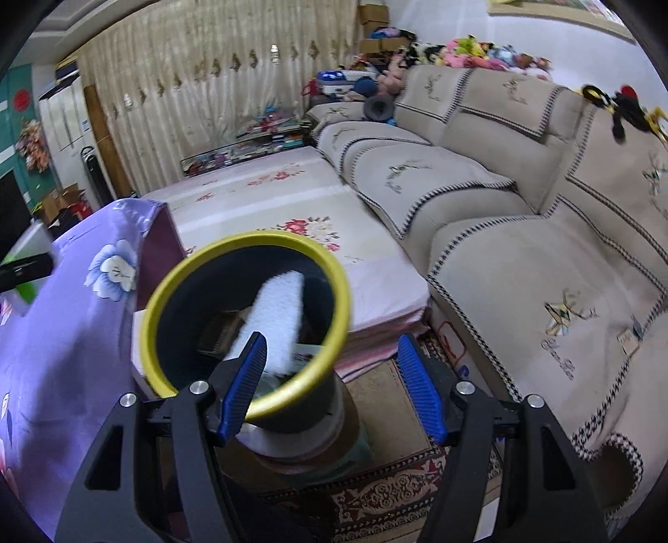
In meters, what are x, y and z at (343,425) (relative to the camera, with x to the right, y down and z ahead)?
(0.023, 0.283, 0.416)

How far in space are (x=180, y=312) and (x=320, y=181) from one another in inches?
55.28

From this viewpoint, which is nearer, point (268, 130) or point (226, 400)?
point (226, 400)

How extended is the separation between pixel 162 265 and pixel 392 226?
2.498 feet

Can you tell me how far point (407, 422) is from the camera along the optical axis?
2.259ft

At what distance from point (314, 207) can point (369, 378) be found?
872 mm

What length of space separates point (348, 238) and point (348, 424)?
784 millimetres

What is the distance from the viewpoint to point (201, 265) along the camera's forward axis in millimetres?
300

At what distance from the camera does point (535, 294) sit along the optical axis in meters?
0.436

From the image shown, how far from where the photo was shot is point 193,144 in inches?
85.99

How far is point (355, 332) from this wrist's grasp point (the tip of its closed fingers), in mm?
648

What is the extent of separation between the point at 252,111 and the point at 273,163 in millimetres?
926

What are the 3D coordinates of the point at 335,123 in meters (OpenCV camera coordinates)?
(0.025, -1.074, 1.621)

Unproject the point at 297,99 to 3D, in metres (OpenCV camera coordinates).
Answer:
(-0.349, -1.806, 2.210)

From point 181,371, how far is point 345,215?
1071mm

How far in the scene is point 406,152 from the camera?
3.387 ft

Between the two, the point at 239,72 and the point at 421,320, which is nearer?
the point at 421,320

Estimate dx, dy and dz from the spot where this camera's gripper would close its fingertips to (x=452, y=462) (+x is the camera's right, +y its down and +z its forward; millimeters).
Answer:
(30, 11, -83)

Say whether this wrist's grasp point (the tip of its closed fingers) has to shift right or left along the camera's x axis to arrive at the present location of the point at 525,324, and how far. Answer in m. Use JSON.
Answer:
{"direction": "right", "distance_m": 0.406}

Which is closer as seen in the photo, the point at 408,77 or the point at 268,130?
the point at 408,77

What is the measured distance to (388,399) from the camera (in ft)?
2.480

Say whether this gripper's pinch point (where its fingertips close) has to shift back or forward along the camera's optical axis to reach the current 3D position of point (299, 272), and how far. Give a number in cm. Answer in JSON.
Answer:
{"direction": "forward", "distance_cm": 18.4}

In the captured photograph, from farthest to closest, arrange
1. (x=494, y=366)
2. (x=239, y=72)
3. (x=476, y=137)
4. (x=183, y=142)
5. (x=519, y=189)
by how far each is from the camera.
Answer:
(x=183, y=142)
(x=239, y=72)
(x=476, y=137)
(x=519, y=189)
(x=494, y=366)

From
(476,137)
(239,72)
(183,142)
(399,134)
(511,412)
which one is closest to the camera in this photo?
(511,412)

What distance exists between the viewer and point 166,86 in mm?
1636

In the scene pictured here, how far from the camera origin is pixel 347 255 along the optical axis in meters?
0.994

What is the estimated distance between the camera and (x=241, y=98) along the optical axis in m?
2.055
